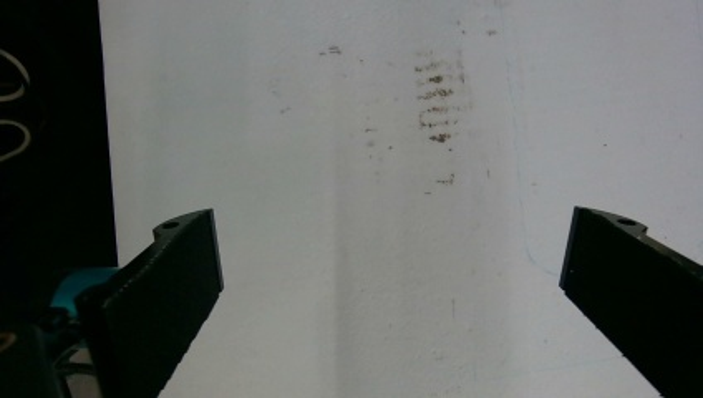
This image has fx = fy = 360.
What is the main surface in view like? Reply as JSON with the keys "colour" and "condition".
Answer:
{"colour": "white or pale grey", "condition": "marked with smudges"}
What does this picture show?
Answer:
Two black gripper fingers are held open in front of a bare, whitish surface with some dark brown smudges, with a dark area along the left edge.
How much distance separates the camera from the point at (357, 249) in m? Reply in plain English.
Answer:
The range from the camera to the point at (357, 249) is 0.268 m.
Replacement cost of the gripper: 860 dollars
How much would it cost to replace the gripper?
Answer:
860 dollars
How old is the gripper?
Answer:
The photo can't show how old the gripper is.
